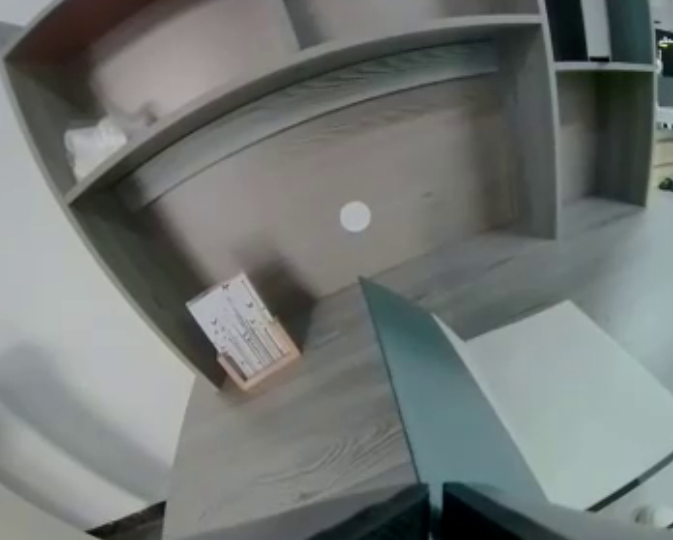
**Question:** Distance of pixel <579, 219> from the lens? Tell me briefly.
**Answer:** Pixel <579, 219> is at a depth of 0.432m.

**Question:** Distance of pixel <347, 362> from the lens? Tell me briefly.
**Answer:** Pixel <347, 362> is at a depth of 0.374m.

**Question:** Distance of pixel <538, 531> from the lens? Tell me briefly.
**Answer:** Pixel <538, 531> is at a depth of 0.043m.

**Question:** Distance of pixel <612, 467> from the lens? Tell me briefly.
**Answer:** Pixel <612, 467> is at a depth of 0.116m.

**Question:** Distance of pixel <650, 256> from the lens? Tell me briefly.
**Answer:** Pixel <650, 256> is at a depth of 0.277m.

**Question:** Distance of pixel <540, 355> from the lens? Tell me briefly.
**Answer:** Pixel <540, 355> is at a depth of 0.237m.

